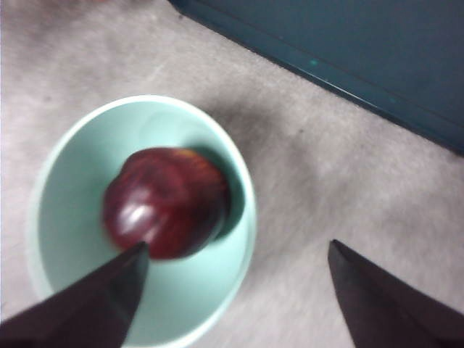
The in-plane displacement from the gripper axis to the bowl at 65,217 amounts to 0.10 m left and 0.02 m down.
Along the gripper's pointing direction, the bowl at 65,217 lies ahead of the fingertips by 0.06 m.
